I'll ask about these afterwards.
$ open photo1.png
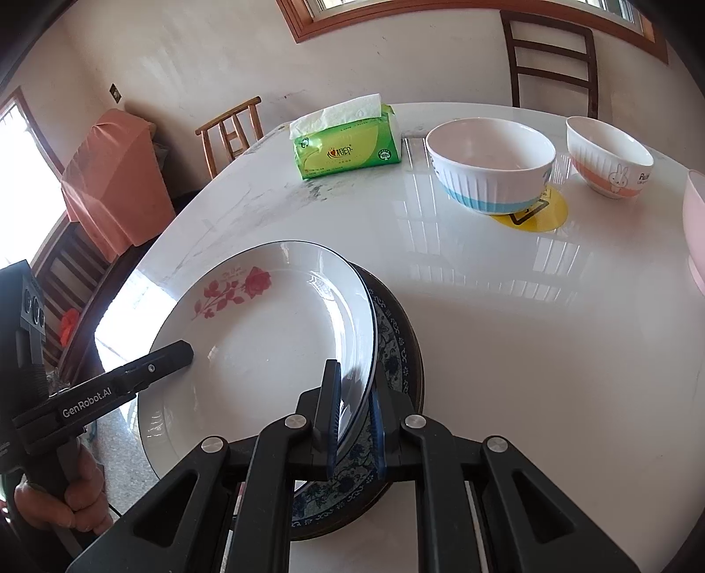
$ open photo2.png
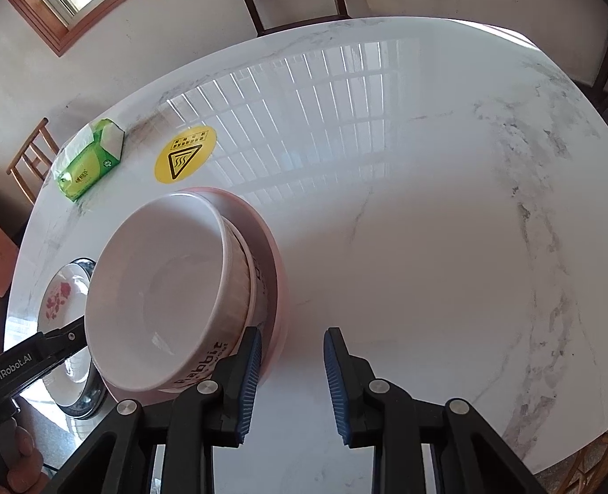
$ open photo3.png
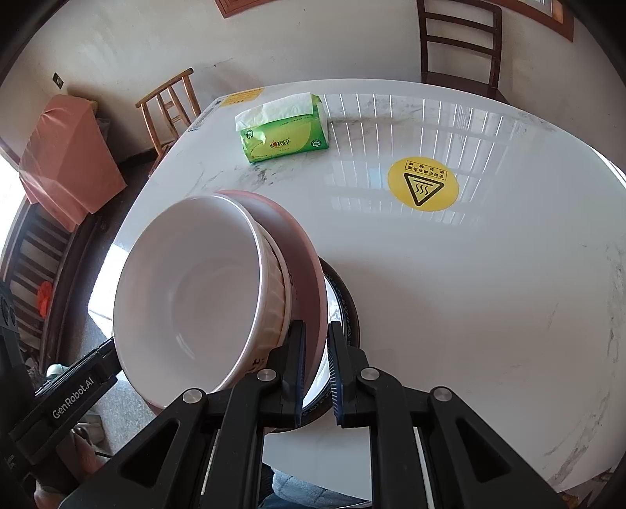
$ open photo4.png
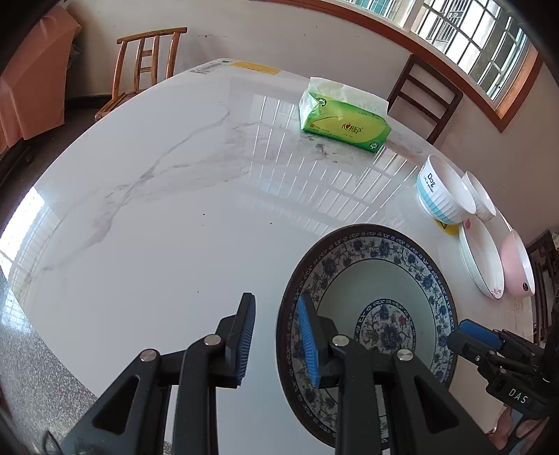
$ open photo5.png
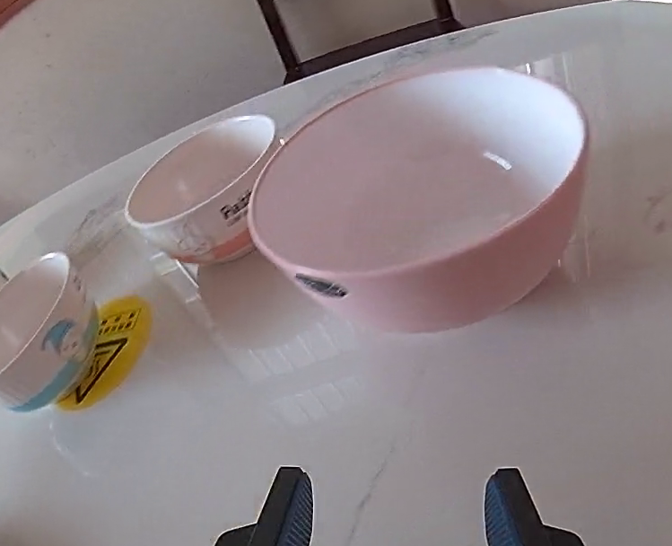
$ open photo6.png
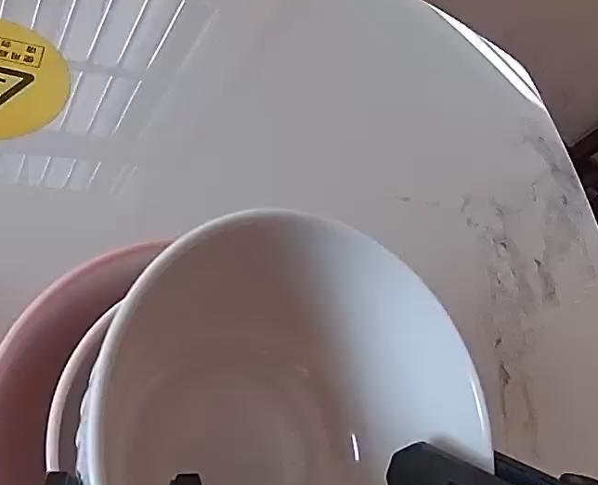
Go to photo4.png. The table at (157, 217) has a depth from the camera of 6.9 inches.
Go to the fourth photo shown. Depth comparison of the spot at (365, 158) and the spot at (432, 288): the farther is the spot at (365, 158).
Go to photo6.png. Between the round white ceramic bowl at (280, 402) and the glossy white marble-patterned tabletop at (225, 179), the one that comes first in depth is the round white ceramic bowl.
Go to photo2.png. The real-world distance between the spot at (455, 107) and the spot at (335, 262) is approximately 9.3 inches.
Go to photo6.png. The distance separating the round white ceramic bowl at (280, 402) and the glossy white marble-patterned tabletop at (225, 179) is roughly 7.0 inches.
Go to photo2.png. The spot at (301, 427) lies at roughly 6.6 inches from the camera.
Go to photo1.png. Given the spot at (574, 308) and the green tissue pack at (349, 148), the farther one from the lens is the green tissue pack at (349, 148).
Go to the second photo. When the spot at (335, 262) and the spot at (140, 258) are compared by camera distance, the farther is the spot at (335, 262).
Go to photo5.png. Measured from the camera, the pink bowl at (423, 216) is 10.9 inches away.
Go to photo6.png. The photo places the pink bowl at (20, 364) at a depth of 5.1 inches.
